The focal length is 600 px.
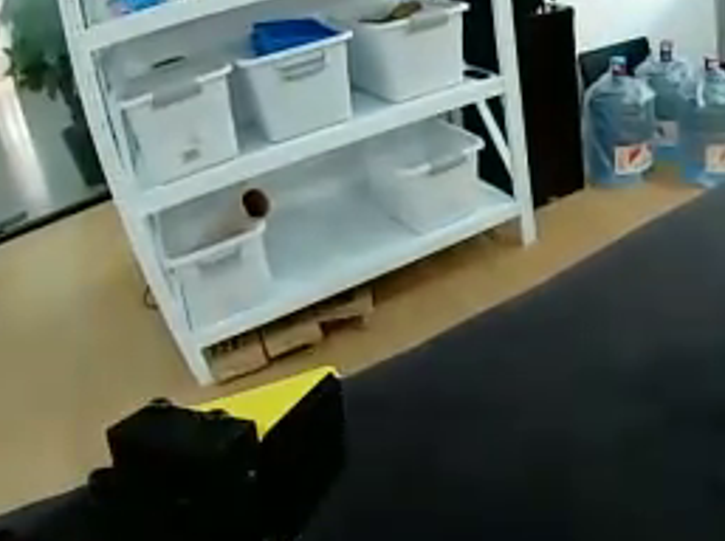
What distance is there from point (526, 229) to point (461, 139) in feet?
1.15

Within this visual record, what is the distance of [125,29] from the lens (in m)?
1.20

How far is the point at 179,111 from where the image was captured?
4.303 ft

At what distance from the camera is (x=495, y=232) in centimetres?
191.3

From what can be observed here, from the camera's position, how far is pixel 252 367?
161.8cm

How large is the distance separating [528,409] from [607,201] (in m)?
1.72

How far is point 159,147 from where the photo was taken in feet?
4.40

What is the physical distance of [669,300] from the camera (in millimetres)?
442

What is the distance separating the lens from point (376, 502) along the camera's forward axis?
36.1 centimetres

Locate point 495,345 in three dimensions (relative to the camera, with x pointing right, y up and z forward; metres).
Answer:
(0.101, -0.059, 0.456)

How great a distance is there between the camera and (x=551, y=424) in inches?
14.83

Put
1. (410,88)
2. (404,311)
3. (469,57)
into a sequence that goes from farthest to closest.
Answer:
(469,57) > (404,311) > (410,88)

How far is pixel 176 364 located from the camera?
1.69 m

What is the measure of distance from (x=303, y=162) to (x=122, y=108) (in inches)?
28.66

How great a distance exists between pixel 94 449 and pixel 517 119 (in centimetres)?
153.1

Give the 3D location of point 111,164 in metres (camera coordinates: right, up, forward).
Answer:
(-0.601, 0.211, 1.295)

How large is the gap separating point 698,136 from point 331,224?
1.29 meters

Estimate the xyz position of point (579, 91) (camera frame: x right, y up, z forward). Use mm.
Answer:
(721, 602, 1836)

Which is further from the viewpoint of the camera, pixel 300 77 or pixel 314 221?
pixel 314 221

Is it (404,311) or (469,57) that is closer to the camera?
(404,311)

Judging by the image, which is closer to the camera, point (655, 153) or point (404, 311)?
point (404, 311)

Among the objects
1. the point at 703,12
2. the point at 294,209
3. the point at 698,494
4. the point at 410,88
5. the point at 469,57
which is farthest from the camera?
the point at 703,12

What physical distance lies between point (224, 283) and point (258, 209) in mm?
226
